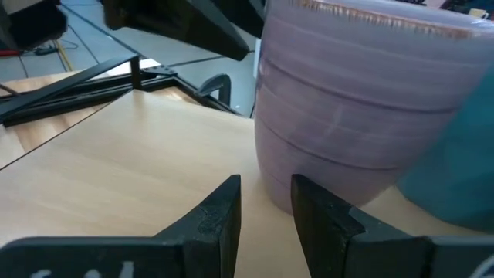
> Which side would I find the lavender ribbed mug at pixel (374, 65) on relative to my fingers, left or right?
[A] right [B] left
[A] right
